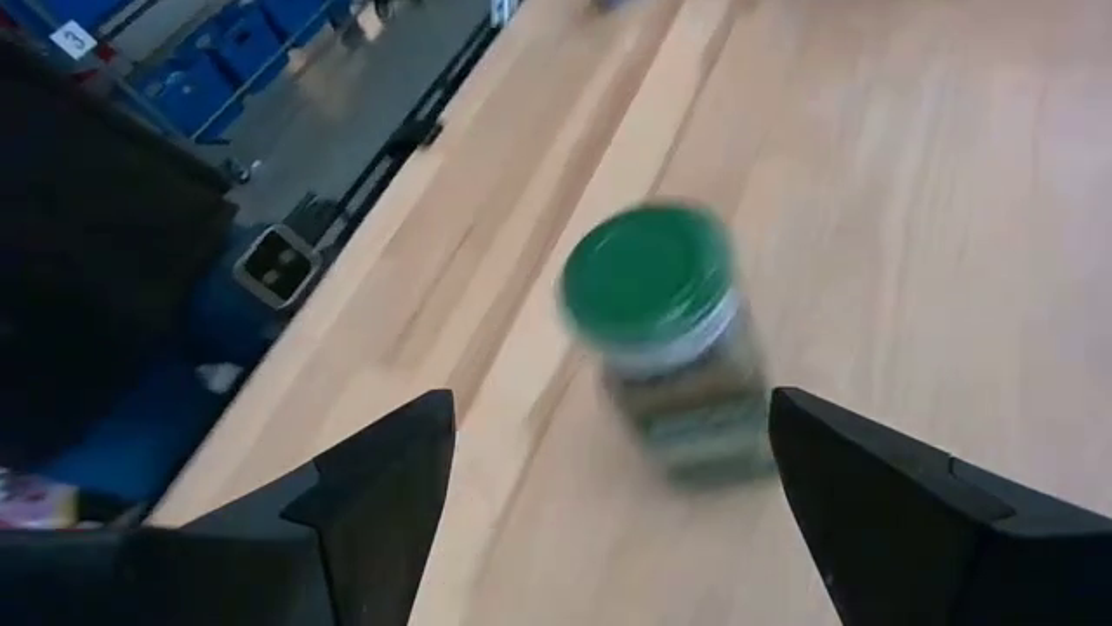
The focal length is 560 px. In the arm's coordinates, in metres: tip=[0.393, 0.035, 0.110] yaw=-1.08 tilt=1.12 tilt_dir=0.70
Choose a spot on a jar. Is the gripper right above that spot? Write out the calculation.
Jar: at (669, 341)
Going straight down, the gripper lands at: (725, 578)
Offset right in the image ≈ 0.011 m (measured parallel to the ground, though from here the point appears left of the landing spot)
Offset up in the image ≈ 0.023 m
Image right, in the arm's axes = (cos(yaw), sin(yaw)) = (cos(-1.08), sin(-1.08)) = (0.471, -0.882)
Image up, in the arm's axes = (-sin(yaw), cos(yaw)) = (0.882, 0.471)
Move = offset right × image right + offset up × image up = 0.011 × (0.471, -0.882) + 0.023 × (0.882, 0.471) = (0.025, 0.001) m
New position = tip + move = (0.393, 0.035) + (0.025, 0.001) = (0.418, 0.036) m
Distance to move = √(0.025² + 0.001²) = 0.025 m
Lined up (within 0.02 m)? 0.025 ≥ 0.02, so no
